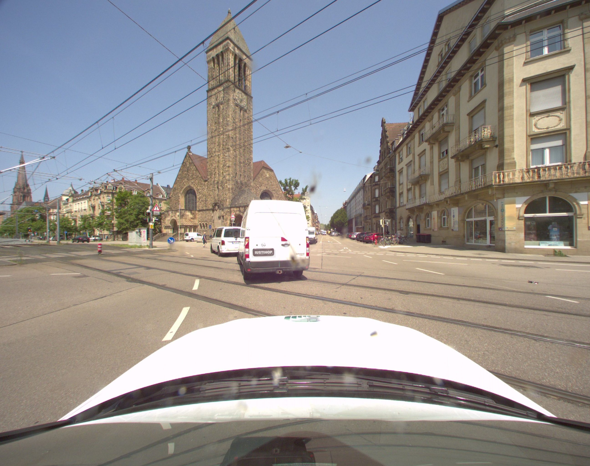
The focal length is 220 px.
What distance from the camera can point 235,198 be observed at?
45916 mm

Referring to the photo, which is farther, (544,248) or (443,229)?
(443,229)

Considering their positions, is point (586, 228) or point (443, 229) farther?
point (443, 229)

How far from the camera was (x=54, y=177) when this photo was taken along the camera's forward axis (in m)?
16.6

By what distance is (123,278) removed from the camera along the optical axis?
7581 millimetres

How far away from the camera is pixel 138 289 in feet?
19.7

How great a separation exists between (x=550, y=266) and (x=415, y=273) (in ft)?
26.3

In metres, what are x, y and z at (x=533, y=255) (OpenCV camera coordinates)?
(14.91, 1.52, 14.06)

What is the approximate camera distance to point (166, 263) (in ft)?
36.8

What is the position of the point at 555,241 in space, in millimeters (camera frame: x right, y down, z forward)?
(16811, 603, 14469)

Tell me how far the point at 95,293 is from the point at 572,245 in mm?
23899

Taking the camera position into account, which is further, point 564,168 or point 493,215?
point 493,215

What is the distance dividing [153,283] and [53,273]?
18.7 feet

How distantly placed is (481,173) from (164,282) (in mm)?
22849

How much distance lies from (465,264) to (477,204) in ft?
36.0

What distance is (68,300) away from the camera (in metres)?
5.27

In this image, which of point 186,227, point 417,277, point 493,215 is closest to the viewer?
point 417,277

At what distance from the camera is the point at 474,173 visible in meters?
18.7

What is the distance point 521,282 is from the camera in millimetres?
6449

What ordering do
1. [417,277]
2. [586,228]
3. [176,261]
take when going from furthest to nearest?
1. [586,228]
2. [176,261]
3. [417,277]

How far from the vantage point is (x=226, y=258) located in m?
13.6

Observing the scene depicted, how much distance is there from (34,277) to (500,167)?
2584 centimetres

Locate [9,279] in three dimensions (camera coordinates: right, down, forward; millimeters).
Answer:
(-10287, 1678, 7852)
